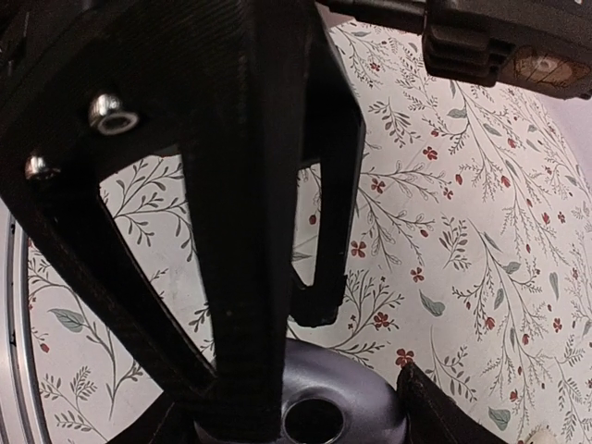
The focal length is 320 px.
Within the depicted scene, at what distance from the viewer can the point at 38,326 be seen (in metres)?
0.17

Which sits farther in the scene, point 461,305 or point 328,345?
point 461,305

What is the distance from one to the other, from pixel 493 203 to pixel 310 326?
271mm

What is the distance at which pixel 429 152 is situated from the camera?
0.969ft

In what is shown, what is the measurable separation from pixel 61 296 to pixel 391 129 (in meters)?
0.33

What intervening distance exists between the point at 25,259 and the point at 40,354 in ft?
0.26

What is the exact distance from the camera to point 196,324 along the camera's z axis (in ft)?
0.65

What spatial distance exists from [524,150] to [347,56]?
0.26 m

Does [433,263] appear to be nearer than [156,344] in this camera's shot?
No

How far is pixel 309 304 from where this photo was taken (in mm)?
112

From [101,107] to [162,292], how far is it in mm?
195

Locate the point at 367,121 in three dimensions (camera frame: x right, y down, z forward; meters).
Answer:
(0.070, -0.097, 0.296)

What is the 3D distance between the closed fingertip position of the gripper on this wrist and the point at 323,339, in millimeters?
122

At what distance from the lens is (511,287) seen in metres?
0.25

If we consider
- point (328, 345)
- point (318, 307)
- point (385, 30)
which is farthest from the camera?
point (385, 30)

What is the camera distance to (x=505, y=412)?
0.20 metres

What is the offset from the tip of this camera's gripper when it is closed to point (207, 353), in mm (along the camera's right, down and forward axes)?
(-61, 37, 99)

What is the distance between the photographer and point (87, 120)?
3.4cm

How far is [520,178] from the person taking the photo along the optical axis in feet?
1.02

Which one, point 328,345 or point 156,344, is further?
point 328,345

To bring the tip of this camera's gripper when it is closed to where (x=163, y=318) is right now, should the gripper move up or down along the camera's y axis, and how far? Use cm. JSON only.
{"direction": "up", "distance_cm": 3.3}

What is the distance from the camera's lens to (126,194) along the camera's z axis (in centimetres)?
22.6

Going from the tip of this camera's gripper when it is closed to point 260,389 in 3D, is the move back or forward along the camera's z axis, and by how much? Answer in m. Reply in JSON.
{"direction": "back", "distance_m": 0.047}

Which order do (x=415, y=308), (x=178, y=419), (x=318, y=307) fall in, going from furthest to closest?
(x=415, y=308) > (x=318, y=307) > (x=178, y=419)

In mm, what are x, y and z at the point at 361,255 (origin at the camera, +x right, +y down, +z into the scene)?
(50, 27, 239)

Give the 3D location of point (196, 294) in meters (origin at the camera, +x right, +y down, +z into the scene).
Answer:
(-0.069, 0.052, 0.207)

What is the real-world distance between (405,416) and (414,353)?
0.515 feet
